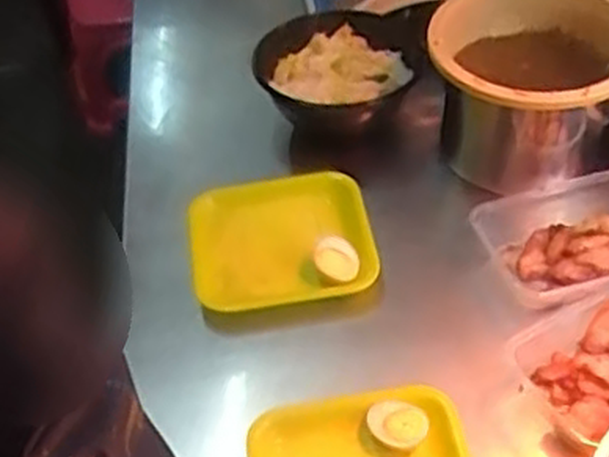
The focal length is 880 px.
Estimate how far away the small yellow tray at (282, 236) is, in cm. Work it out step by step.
Edge pixels: (190, 259), (372, 230)
Real span: about 16.2 cm
Span in pixels = sqrt((372 - 190)^2 + (259 - 230)^2) = 184 px
Distance = focal length * real span / span in pixels = 880 * 16.2 / 184 = 77.5 cm
